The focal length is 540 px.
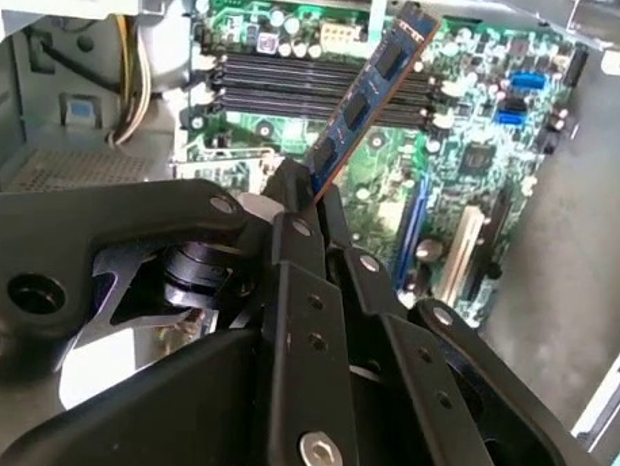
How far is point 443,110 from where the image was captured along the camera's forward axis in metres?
0.332

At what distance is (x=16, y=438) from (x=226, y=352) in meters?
0.030

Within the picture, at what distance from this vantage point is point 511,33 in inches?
12.79

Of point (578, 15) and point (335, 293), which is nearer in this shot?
point (335, 293)

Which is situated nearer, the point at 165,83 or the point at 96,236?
the point at 96,236

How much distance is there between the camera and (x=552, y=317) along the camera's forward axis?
0.363 metres

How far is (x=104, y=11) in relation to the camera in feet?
0.539

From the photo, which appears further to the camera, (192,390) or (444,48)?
(444,48)

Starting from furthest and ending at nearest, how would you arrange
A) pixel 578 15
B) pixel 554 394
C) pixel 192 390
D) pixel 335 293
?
pixel 554 394 > pixel 578 15 > pixel 335 293 > pixel 192 390

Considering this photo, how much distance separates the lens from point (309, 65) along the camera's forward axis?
31.9cm

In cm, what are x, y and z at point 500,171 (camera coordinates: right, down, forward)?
(13.2, -4.3, 37.7)

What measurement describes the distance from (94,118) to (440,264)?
271 mm

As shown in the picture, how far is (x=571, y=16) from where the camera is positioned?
19.6 centimetres

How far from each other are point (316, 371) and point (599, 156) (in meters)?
0.308

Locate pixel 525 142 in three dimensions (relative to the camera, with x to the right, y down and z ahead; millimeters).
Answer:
(145, -61, 366)

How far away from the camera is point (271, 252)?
112 millimetres

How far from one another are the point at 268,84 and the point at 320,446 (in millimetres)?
285

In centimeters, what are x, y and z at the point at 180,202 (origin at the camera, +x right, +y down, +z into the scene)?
(-2.6, -0.6, 10.7)

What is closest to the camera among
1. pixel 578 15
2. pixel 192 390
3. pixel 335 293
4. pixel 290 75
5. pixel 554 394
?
pixel 192 390

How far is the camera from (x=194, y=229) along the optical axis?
10.5 cm

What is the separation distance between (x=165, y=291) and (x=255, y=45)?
0.243m

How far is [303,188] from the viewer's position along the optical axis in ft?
0.488

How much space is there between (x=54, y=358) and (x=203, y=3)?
0.276m
